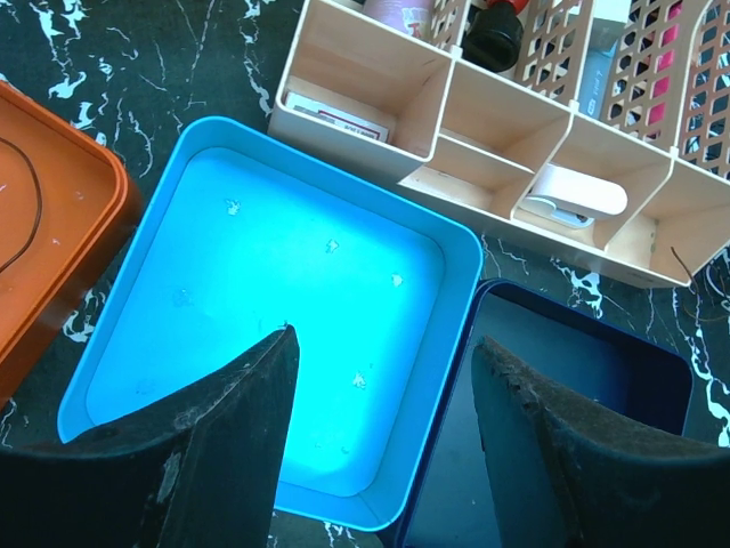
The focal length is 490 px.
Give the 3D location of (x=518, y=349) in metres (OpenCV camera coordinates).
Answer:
(0.115, 0.057, 0.362)

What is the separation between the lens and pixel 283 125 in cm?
25.6

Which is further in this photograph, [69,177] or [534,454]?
[69,177]

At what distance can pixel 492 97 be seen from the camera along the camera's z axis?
0.29 metres

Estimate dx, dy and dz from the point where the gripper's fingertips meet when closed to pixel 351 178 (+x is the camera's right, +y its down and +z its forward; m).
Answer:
(-0.012, -0.072, 0.128)

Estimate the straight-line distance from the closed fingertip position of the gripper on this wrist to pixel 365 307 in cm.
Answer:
18.3

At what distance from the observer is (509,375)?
0.10 meters

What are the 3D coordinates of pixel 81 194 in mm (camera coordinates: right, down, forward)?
(-163, -46, 290)

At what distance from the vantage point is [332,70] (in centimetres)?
30.9

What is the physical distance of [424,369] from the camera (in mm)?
317

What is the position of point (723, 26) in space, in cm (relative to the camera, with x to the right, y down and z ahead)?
(29.7, -20.4, 39.1)

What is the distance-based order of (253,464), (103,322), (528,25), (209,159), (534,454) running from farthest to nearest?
1. (528,25)
2. (209,159)
3. (103,322)
4. (253,464)
5. (534,454)

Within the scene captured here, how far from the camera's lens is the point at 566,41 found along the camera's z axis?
32.7 cm

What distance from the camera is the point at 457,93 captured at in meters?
0.30

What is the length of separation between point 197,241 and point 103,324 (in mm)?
80

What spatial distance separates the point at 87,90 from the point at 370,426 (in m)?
0.27

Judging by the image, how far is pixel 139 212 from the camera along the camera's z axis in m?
0.29

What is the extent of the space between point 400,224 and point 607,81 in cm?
21.2

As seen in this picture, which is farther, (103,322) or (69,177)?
(69,177)

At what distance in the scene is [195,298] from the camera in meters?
0.30

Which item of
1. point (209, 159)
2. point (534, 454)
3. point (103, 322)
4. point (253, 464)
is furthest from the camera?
point (209, 159)

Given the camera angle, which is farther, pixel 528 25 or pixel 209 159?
pixel 528 25

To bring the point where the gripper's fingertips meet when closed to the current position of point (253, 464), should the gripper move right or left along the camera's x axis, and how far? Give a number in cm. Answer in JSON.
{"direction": "left", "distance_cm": 2.8}

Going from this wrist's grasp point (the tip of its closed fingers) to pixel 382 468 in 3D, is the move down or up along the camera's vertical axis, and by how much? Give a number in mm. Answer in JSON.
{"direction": "down", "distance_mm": 107}

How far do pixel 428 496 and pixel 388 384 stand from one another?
0.271 feet

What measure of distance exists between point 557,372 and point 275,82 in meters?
0.29

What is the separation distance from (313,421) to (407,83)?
0.719ft
